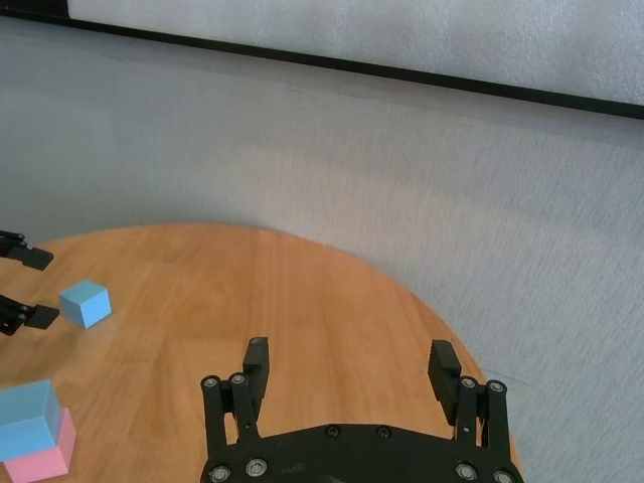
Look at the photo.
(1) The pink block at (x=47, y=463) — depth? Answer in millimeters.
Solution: 251 mm
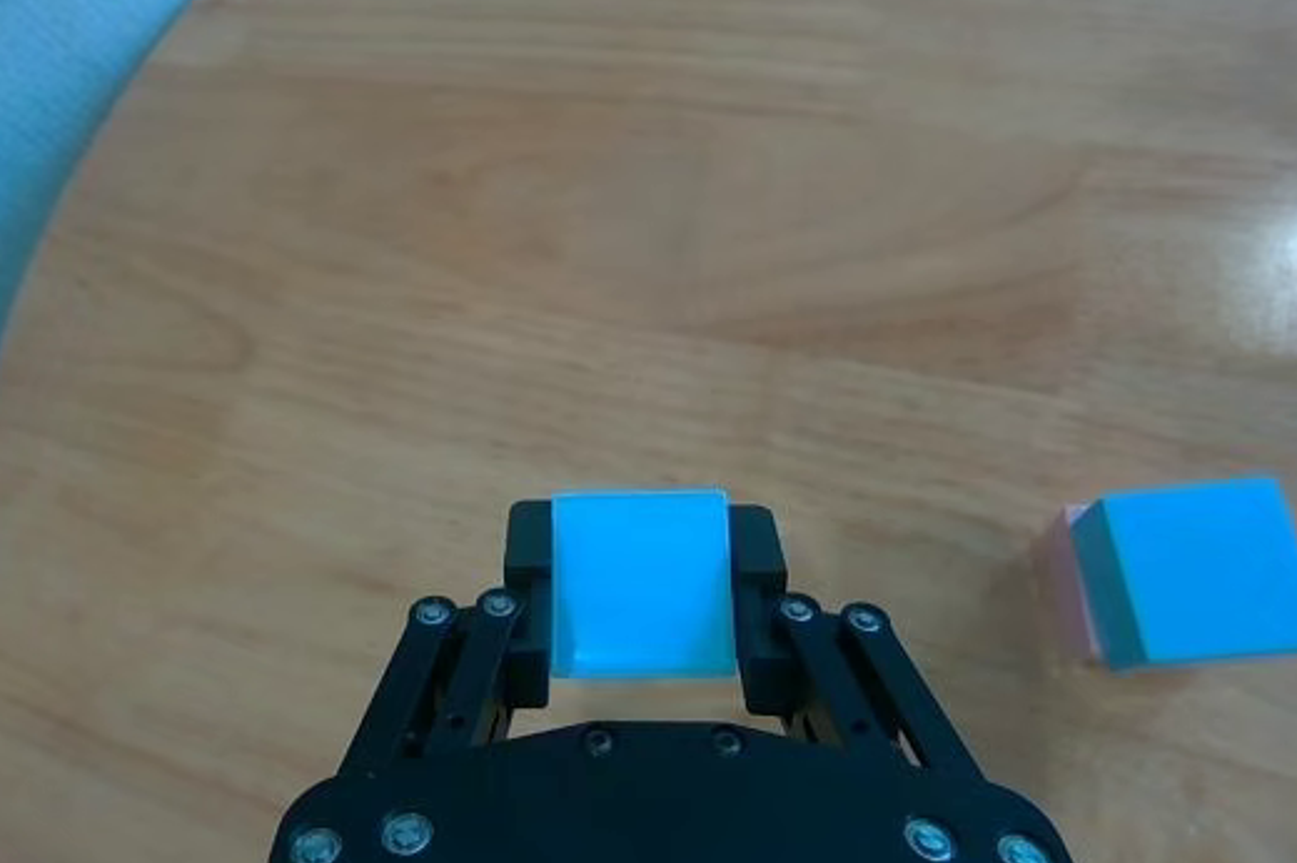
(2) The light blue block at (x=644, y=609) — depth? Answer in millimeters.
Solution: 156 mm
